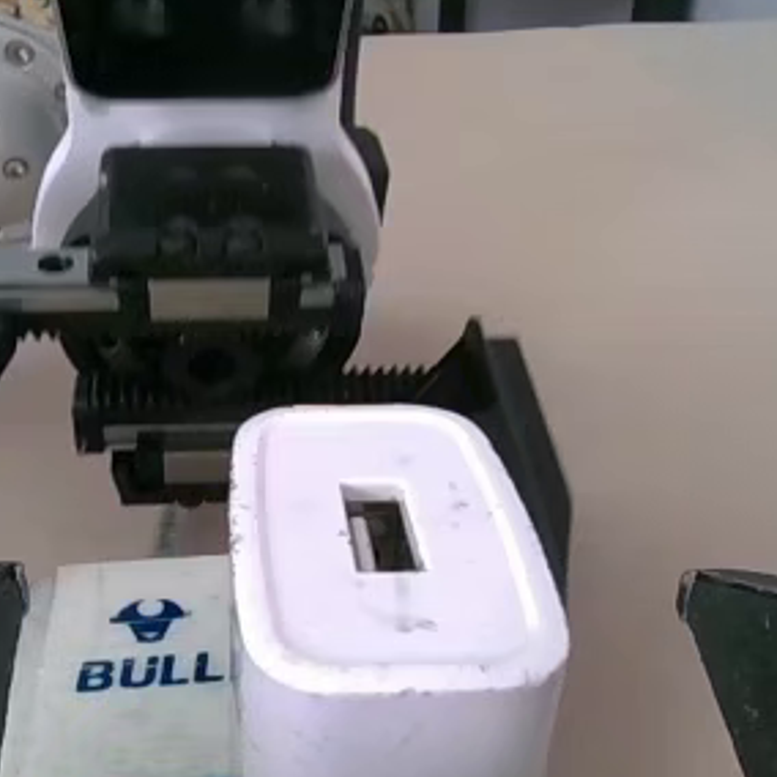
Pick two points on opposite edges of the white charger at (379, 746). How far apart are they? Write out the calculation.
Real size ≈ 2.3 cm
Edges: (240, 747), (547, 745)
Size in pixels = sqrt((547 - 240)^2 + (747 - 745)^2) = 307 px
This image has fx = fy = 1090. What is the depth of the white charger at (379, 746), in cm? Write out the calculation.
Depth = focal length * real size / size in pixels = 1090 * 2.3 / 307 = 8.2 cm
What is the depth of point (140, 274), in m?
0.160
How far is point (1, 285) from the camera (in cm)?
16.4
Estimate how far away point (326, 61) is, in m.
0.165
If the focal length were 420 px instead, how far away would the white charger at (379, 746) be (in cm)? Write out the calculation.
Depth = focal length * real size / size in pixels = 420 * 2.3 / 307 = 3.1 cm
